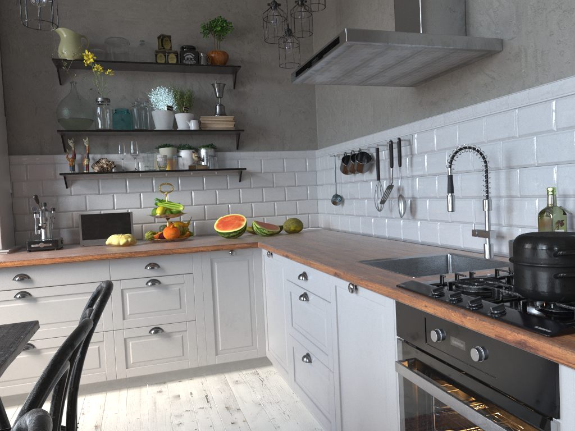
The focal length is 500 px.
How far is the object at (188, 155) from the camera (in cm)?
387.3
